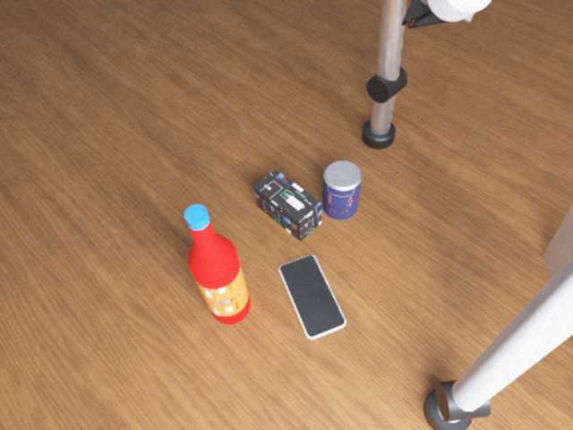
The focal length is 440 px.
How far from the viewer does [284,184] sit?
2.943 feet

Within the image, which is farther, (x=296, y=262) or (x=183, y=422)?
(x=296, y=262)

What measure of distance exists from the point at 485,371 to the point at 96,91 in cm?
113.6

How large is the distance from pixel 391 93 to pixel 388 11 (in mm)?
166

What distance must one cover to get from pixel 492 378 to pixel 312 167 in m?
0.617

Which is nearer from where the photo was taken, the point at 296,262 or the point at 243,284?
the point at 243,284

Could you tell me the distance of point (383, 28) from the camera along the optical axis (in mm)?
808

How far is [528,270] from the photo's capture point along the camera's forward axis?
842mm

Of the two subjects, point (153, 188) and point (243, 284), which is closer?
point (243, 284)

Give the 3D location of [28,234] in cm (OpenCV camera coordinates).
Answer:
(-54.9, 4.1, 94.4)

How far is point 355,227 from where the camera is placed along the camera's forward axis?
36.00 inches

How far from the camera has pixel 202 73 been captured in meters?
1.220

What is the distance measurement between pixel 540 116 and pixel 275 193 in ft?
2.252

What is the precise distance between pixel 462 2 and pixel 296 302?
0.542 m

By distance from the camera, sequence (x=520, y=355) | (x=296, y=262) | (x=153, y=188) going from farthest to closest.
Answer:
(x=153, y=188), (x=296, y=262), (x=520, y=355)

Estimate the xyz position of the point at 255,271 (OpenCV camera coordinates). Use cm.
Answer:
(-6.0, 11.1, 86.7)

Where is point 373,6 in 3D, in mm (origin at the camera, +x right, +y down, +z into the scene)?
(268, -638, 1361)

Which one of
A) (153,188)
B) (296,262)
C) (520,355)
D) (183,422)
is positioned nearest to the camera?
(520,355)

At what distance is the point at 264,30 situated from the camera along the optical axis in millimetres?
1320

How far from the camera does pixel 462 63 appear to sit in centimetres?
119.1

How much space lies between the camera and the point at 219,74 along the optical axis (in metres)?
1.213

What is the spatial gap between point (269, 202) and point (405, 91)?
0.511m

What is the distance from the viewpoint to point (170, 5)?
55.87 inches
